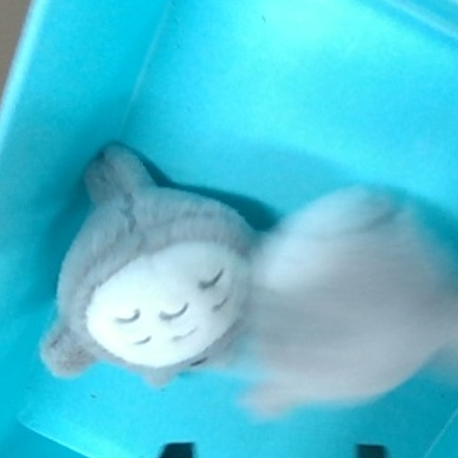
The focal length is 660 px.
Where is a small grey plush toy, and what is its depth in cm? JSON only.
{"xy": [155, 281], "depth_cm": 27.2}
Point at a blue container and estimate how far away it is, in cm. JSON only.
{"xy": [218, 31], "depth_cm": 29.9}
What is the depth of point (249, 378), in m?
0.360
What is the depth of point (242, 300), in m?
0.293
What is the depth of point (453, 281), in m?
0.320
